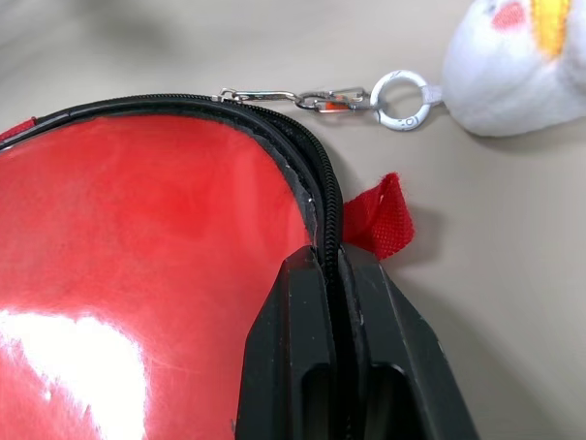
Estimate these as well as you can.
distance from camera to the point at (165, 439) (cm) ... 9.0
point-to-point distance the point at (136, 285)–the point at (460, 242) (cm) ... 9.5
distance camera to the point at (136, 285) (cm) ... 11.1
closer one (the point at (186, 222), the point at (138, 402)) ... point at (138, 402)
the point at (27, 285) depth estimate (cm) ... 12.1
true distance the point at (449, 228) to the point at (165, 439) (cm) ... 9.5
the point at (449, 228) z-depth (cm) ... 11.3
